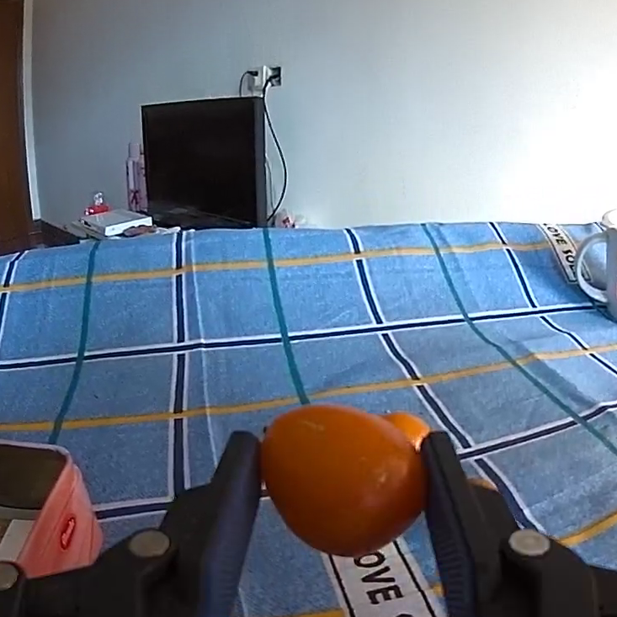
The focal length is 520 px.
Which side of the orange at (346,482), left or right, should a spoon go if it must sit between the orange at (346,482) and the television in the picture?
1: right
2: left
2
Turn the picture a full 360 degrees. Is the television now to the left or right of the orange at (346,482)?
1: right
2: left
2
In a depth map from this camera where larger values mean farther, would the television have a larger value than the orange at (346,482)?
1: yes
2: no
1
